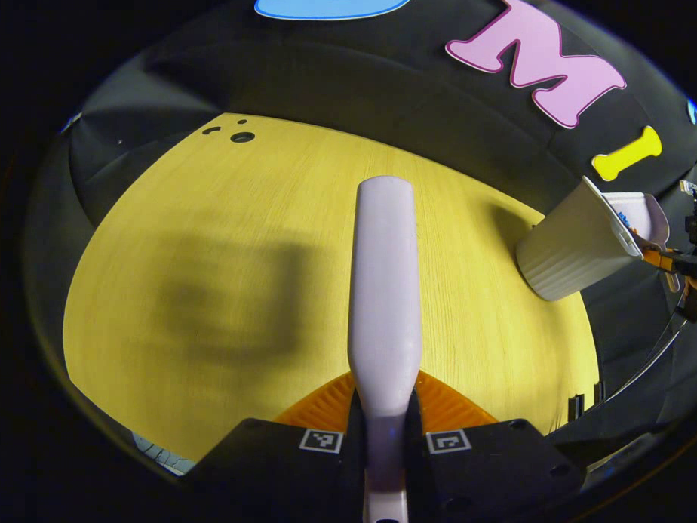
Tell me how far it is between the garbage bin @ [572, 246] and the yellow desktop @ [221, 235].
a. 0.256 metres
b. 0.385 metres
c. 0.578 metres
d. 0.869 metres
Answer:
c
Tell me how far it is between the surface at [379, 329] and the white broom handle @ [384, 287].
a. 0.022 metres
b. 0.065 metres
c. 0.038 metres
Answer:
a
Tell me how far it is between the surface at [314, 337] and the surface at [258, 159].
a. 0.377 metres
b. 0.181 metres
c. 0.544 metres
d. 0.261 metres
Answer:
a
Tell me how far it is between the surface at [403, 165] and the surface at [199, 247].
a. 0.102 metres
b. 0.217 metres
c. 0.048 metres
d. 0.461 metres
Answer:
d
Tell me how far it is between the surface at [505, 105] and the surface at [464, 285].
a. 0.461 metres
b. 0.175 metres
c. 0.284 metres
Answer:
a
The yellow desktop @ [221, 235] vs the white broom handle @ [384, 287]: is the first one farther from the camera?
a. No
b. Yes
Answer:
b
